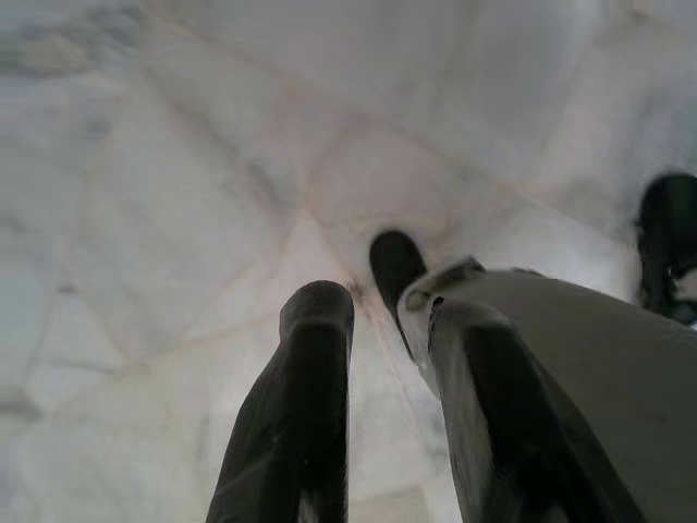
What's the depth to the surface at x=228, y=244, in cm? Just the number.
64
Estimate the camera's range to the surface at x=601, y=62. (in cm) Just the number.
55
Camera-to-surface at x=672, y=229 range, in cm? Just the number.
54
Which object has the greater depth, the surface at x=169, y=278 or the surface at x=659, y=181?
surface at x=169, y=278
distance the surface at x=659, y=181 and the surface at x=228, y=244
(in cm) Just the number.
59
How far away does the surface at x=39, y=417 sit from the point where this was shot, in cm? Just the number.
73
distance from camera to the surface at x=523, y=129, in cm? Just the number.
57
Give me the direct distance from the surface at x=169, y=278 to the surface at x=39, y=417. (in cm) Just the number.
35
